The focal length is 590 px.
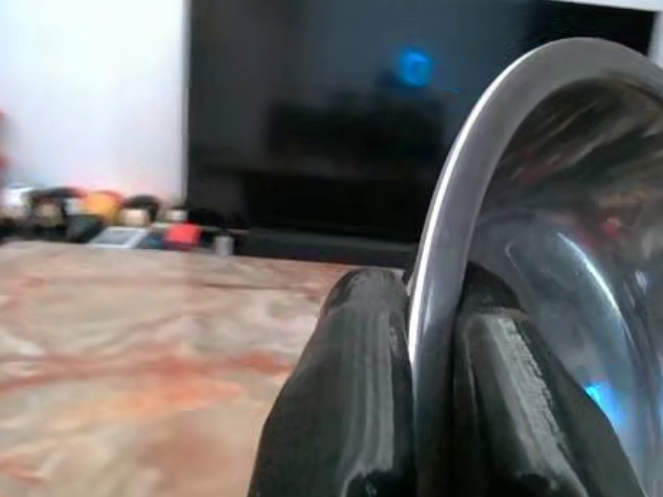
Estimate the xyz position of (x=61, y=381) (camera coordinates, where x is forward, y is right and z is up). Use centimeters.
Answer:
(53.0, -23.8, -11.7)

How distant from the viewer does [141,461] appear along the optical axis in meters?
0.429

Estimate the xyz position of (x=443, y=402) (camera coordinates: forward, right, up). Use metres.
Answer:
(0.074, 0.014, -0.020)

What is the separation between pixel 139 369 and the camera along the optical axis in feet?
1.833

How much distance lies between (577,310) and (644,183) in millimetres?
42

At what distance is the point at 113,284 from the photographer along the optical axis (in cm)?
80.8

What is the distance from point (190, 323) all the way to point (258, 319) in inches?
3.05

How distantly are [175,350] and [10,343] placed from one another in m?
0.159

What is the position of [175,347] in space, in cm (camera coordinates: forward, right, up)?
(60.6, -15.9, -10.2)

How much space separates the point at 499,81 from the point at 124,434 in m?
0.439

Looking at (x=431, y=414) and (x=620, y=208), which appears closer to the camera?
(x=431, y=414)

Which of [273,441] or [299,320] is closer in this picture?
[273,441]

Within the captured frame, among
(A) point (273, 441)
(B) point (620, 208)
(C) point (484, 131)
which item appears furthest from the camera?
(B) point (620, 208)

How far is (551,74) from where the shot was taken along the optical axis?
10.8 cm

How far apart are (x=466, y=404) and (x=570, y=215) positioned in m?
0.112

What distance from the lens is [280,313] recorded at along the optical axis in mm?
729

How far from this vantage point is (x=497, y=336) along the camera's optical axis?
0.070 m

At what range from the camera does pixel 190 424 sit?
1.566ft

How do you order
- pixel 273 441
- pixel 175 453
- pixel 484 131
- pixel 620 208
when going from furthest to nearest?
1. pixel 175 453
2. pixel 620 208
3. pixel 484 131
4. pixel 273 441

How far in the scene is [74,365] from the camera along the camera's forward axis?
55.9 centimetres

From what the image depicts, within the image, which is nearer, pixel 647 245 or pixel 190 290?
pixel 647 245

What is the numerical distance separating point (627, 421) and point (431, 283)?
0.431 ft

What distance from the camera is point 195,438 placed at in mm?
458
